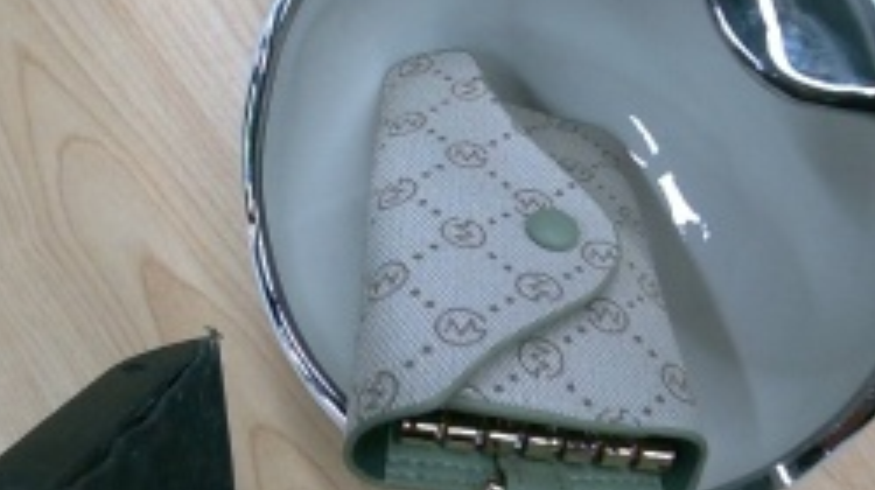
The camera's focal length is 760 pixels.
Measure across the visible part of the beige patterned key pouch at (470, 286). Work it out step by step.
Real size ≈ 5.8 cm
Edge pixels: (366, 276), (662, 305)
Size in pixels = √((662 − 366)² + (305 − 276)²) = 297 px
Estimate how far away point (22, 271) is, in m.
0.207
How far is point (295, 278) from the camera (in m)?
0.151
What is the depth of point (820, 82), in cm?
11.3
